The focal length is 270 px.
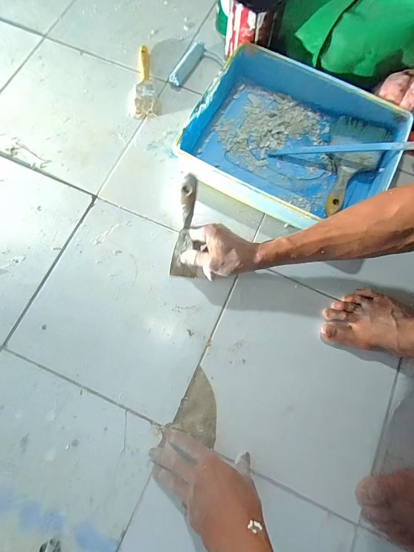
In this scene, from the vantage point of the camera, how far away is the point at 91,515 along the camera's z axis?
15.13 inches

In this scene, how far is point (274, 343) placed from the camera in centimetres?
45.4

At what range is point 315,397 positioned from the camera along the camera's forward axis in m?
0.436

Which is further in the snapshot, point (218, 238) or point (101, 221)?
point (101, 221)

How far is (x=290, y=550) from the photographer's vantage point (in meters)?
0.401

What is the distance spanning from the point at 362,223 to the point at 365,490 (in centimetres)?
38.1

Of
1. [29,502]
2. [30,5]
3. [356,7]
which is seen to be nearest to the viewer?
[29,502]

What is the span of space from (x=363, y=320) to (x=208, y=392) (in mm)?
274

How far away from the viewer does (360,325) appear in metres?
0.433

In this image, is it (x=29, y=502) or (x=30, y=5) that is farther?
(x=30, y=5)

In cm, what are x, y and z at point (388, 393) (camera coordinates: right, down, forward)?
(29.3, 19.0, 43.4)

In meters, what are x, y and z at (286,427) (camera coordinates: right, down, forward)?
(0.123, 0.235, 0.417)

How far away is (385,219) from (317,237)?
79 millimetres

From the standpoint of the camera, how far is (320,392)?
439 millimetres

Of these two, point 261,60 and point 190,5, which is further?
point 190,5

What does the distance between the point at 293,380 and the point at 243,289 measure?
170 millimetres

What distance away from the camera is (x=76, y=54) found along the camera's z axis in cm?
59.6

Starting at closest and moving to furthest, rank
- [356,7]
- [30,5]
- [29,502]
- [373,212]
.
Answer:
[373,212] < [29,502] < [356,7] < [30,5]

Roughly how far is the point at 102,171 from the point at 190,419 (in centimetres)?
47.0

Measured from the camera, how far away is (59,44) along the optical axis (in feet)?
1.967

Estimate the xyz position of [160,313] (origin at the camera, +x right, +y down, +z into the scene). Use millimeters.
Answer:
(-79, 64, 456)

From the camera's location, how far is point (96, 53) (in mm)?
600

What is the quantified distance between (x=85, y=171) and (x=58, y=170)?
5.0 cm
